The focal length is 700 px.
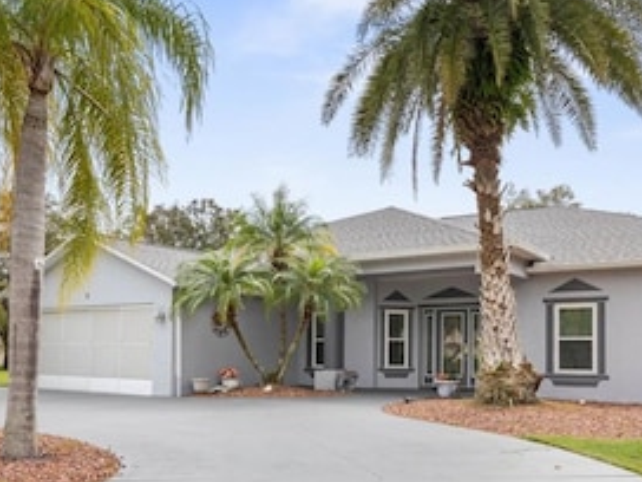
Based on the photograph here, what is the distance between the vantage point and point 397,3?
13.3 metres

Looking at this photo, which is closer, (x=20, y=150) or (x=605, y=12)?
(x=20, y=150)

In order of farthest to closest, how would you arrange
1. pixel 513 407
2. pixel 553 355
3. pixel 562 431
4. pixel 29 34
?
pixel 553 355
pixel 513 407
pixel 562 431
pixel 29 34

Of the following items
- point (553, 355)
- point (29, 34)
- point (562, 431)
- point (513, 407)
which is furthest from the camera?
point (553, 355)

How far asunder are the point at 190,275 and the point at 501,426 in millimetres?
8119

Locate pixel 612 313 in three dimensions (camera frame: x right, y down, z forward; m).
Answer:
(6.46, 1.67, 15.65)

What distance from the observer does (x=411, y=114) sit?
14.2 meters

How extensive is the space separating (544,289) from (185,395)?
8.82m

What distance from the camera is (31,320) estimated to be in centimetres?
753

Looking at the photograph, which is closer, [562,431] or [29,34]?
[29,34]

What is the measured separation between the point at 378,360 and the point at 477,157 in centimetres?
705

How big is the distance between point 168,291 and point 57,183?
7.99 m

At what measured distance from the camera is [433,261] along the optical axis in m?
16.3

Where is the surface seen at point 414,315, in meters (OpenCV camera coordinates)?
(2.47, 2.05, 18.64)

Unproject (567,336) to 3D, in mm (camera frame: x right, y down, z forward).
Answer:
(5649, 2259, 16097)

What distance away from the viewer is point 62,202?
9.20 m

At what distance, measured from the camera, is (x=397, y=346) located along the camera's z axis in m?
18.6

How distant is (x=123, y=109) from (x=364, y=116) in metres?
6.83

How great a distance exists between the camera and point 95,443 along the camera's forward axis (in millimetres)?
9157

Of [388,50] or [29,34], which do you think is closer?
[29,34]

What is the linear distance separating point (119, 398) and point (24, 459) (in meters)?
9.26

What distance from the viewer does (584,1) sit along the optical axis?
12.7m

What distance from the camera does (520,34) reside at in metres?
13.1
